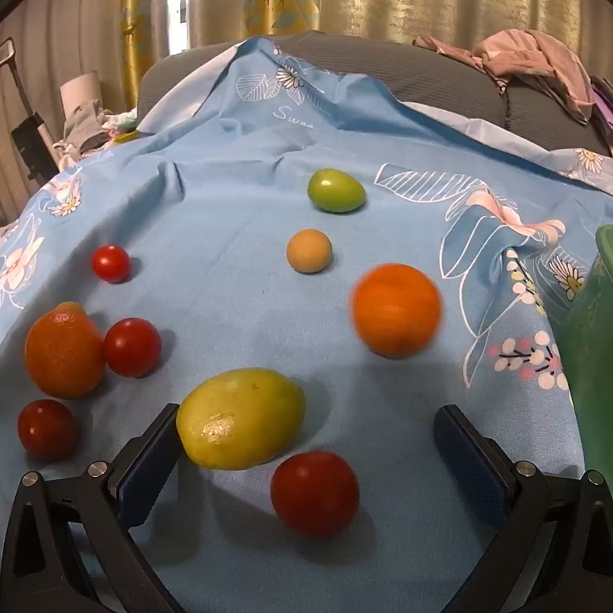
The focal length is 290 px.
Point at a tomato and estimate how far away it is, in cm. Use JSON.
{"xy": [315, 486], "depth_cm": 7.6}
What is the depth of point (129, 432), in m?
0.102
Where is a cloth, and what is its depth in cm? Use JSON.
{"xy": [204, 199], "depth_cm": 22.7}
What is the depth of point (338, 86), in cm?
34.2
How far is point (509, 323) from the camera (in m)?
0.119
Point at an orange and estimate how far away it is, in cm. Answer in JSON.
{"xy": [396, 305], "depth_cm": 11.5}
